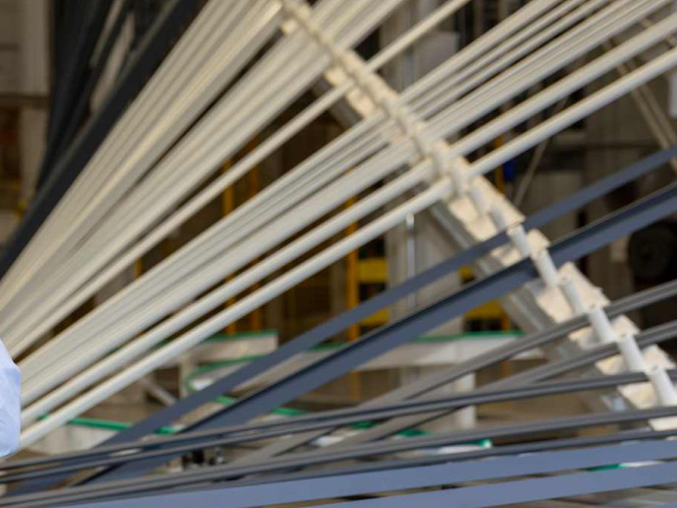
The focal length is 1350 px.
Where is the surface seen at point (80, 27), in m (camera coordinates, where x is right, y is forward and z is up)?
(-0.89, 4.61, 0.78)

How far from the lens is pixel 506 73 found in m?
2.87

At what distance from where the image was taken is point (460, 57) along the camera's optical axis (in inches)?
115

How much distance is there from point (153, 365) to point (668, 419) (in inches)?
36.0

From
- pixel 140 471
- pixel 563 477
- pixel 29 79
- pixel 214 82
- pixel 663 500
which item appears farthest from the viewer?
pixel 29 79

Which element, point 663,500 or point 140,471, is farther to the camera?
point 140,471

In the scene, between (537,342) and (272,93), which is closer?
(537,342)

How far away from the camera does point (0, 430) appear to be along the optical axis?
141 cm

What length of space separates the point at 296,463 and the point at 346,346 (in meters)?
0.52

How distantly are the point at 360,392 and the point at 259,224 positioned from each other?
6.28 m

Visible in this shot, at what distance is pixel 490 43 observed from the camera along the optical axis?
9.56 ft

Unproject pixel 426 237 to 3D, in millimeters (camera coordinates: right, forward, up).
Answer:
(327, 5096, 61)

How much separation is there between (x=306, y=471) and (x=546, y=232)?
32.5 feet

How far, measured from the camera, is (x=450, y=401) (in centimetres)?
228

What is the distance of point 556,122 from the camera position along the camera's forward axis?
8.60 ft

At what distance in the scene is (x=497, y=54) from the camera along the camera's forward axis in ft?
9.54

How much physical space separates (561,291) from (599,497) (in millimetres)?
479

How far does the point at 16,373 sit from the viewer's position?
148 cm

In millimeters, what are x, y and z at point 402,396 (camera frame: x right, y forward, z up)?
(118, 2529, -263)

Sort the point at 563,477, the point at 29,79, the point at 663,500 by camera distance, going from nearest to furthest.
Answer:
the point at 563,477 → the point at 663,500 → the point at 29,79

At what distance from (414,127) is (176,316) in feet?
2.17

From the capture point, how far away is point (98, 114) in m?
3.86

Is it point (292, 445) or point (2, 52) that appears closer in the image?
point (292, 445)
